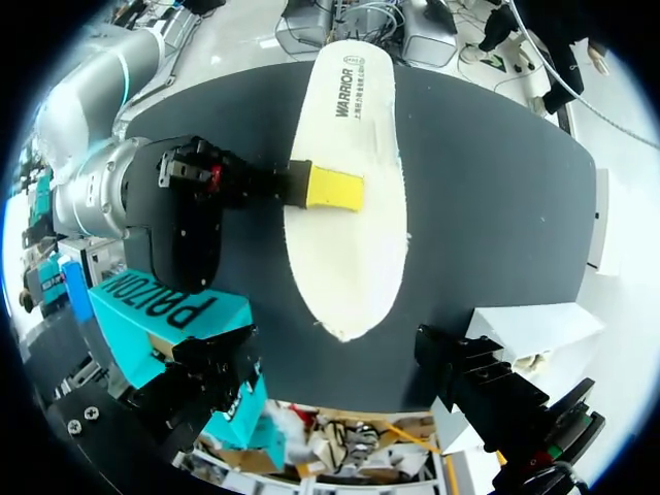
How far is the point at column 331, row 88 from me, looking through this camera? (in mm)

Roughly 131 mm from the viewpoint.

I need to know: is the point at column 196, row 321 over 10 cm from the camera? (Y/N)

Y

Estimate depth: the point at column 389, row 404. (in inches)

About 15.6 in from the camera.

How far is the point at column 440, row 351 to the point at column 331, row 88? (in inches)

About 7.2 in, straight-line.

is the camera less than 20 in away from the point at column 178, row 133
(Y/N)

Y

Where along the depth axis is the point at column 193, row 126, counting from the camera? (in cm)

Close to 27.8 cm.

